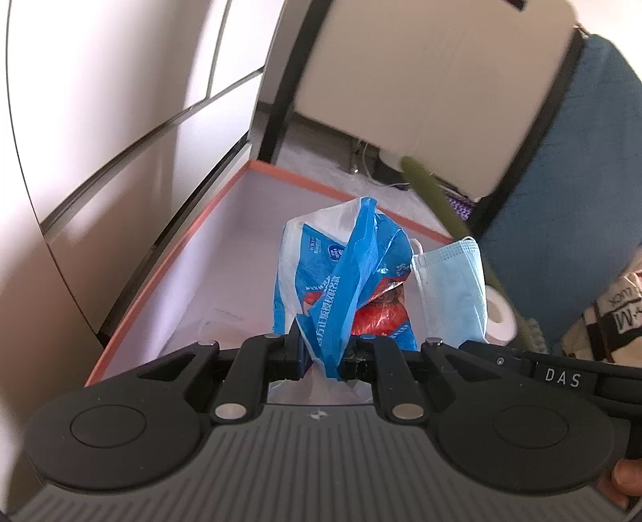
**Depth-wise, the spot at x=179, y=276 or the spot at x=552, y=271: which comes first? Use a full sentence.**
Looking at the spot at x=179, y=276 and the spot at x=552, y=271, the camera sits closer to the spot at x=179, y=276.

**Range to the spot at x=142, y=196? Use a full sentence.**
The range from the camera to the spot at x=142, y=196 is 380 mm.

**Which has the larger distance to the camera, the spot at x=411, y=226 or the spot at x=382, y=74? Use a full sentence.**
Of the spot at x=411, y=226 and the spot at x=382, y=74, the more remote from the camera is the spot at x=411, y=226.

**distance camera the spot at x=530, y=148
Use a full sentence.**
The spot at x=530, y=148 appears at a camera distance of 305 mm.

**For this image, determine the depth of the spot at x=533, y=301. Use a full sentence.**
The spot at x=533, y=301 has a depth from the camera of 452 mm.

